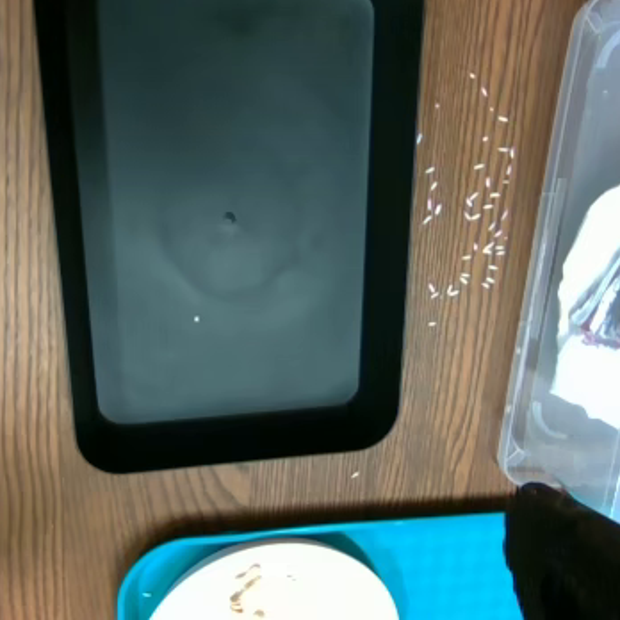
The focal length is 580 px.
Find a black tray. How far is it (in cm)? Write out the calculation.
Pixel: (228, 86)
Edge pixels: (56, 225), (408, 225)
Apparent size = 408 - 56 = 352 px
Physical size: about 20.7 cm
Distance from the camera = focal length * physical size / apparent size = 580 * 20.7 / 352 = 34.1 cm
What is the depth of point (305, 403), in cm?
37.4
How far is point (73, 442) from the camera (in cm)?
35.5
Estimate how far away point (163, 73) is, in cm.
30.9
